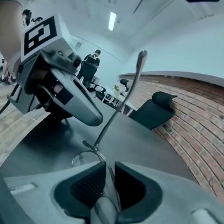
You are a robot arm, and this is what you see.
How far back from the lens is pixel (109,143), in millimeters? 199
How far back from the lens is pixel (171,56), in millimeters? 967
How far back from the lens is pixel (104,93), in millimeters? 2589
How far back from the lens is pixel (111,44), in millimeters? 3638
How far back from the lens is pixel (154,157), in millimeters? 265
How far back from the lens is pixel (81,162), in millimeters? 114
